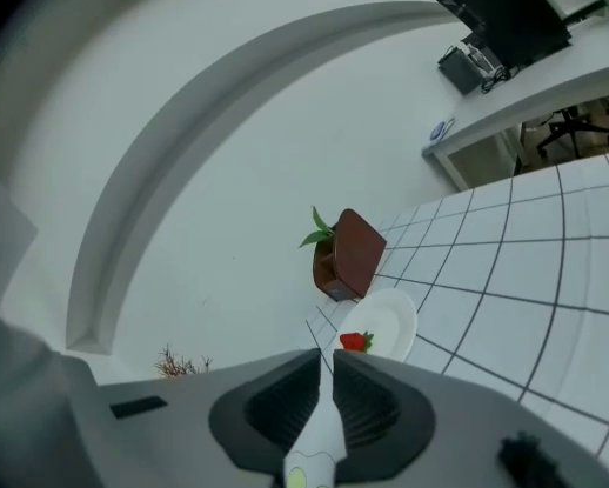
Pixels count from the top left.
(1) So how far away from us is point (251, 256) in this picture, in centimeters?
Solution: Approx. 53.3cm
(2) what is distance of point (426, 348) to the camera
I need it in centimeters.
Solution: Approx. 13.2cm
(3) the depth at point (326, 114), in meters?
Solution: Approx. 0.558m
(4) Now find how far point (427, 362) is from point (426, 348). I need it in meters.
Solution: Approx. 0.015m
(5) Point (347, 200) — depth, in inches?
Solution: Approx. 22.4in
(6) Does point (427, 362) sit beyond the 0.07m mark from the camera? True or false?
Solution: True
